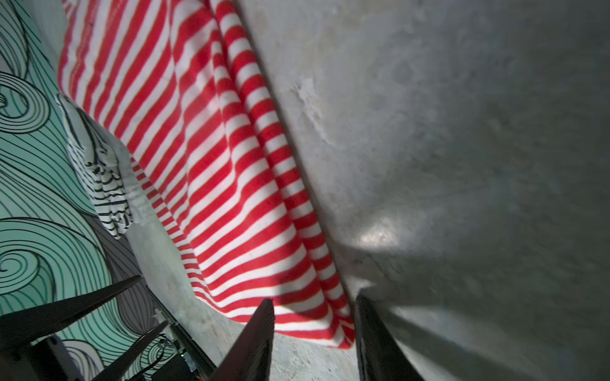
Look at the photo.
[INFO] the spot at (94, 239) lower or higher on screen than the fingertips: Higher.
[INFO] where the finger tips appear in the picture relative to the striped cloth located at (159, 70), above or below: Below.
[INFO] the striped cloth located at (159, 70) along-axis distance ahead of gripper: 5.9 cm.
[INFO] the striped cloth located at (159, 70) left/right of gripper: Left.
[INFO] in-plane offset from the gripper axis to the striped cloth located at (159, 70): 7.7 cm left, 9.0 cm up.
